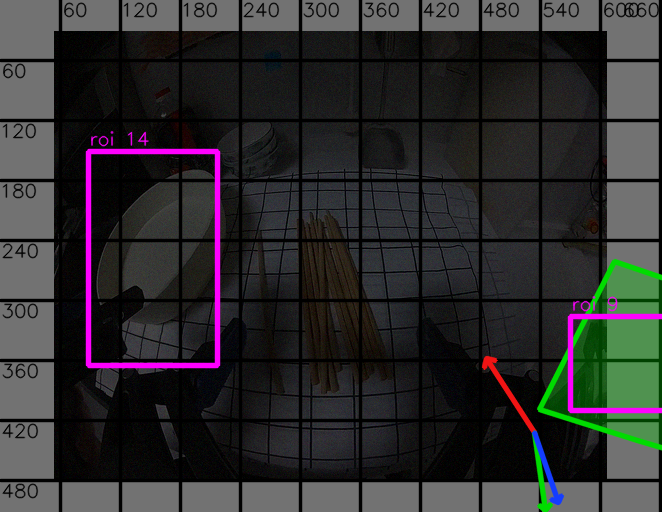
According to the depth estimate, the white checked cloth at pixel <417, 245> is 299 mm from the camera.
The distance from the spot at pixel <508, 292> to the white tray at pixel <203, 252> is 449 mm.
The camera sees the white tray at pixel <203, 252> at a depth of 227 mm.
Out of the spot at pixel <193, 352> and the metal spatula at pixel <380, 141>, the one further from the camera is the metal spatula at pixel <380, 141>.
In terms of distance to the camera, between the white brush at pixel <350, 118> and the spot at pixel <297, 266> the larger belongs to the white brush at pixel <350, 118>.
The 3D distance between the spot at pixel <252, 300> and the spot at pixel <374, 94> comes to 442 mm.
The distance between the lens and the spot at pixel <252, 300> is 265 mm.
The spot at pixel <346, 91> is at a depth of 319 mm.
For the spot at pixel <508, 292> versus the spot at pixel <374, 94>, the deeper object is the spot at pixel <374, 94>.
